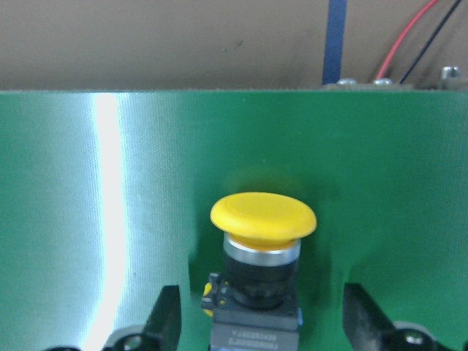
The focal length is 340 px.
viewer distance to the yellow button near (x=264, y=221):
128 millimetres
